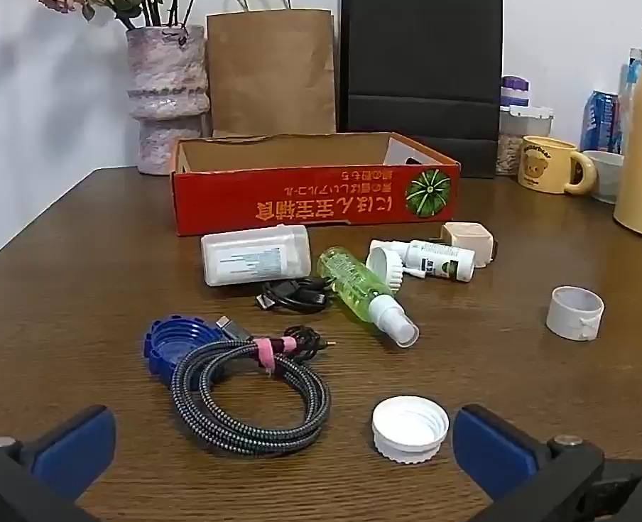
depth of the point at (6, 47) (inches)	31.8
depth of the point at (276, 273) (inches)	16.5
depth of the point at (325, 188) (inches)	22.7
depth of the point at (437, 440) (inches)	10.2
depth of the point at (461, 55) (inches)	31.0
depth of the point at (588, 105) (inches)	36.9
